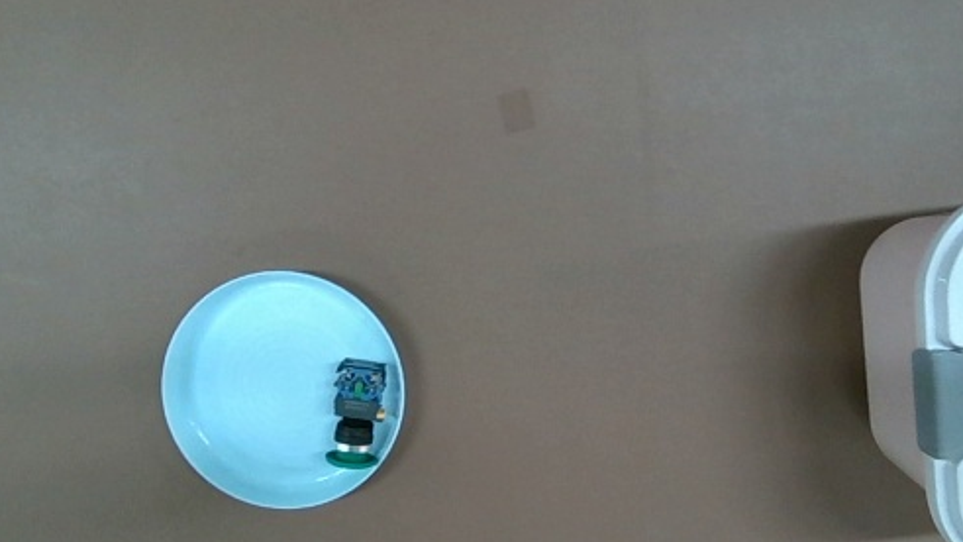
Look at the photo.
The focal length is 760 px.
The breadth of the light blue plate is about 18.5 cm.
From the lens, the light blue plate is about 58.8 cm away.
